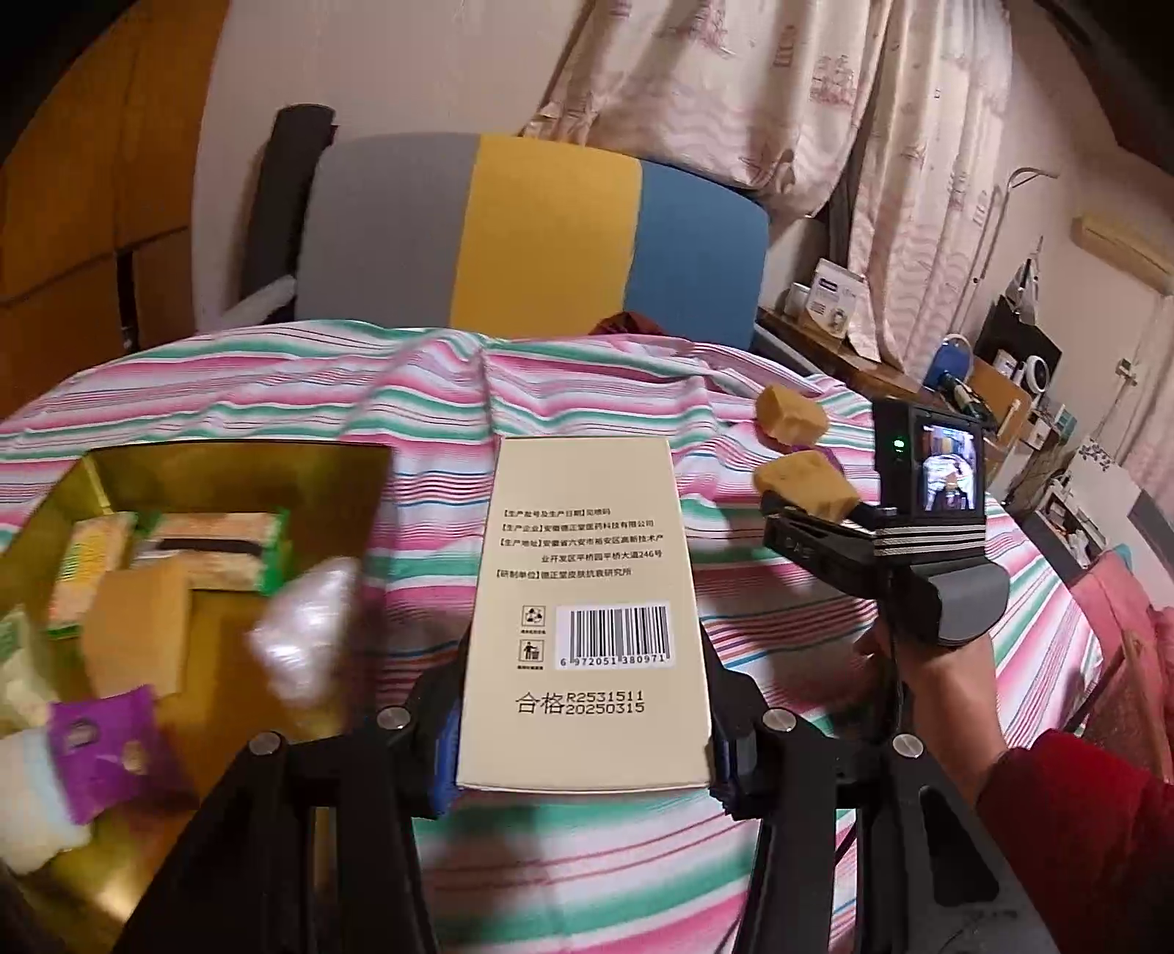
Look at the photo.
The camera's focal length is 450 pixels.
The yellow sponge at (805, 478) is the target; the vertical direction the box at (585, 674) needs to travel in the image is up.
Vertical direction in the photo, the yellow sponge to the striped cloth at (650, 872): down.
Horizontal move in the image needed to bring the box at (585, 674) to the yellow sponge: right.
